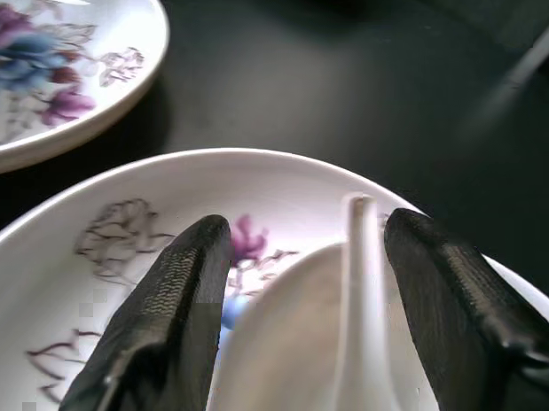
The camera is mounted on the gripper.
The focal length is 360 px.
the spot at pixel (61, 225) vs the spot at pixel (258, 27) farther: The spot at pixel (258, 27).
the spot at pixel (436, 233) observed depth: 8cm.
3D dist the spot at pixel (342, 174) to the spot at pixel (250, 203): 4cm.
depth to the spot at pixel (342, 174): 16cm.
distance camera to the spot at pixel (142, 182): 15cm.
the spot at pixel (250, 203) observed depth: 16cm.
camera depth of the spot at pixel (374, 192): 16cm.
